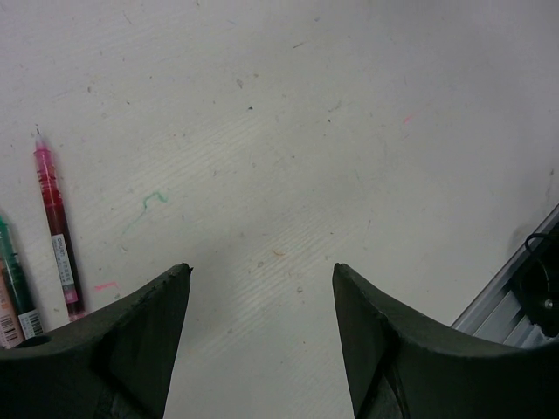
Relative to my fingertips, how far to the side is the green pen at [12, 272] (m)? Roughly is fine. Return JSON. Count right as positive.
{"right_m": -0.14}
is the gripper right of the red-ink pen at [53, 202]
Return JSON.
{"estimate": true}
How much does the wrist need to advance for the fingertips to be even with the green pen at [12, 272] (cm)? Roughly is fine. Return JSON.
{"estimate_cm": 2}
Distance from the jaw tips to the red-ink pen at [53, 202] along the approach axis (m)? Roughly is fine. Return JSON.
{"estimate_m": 0.06}
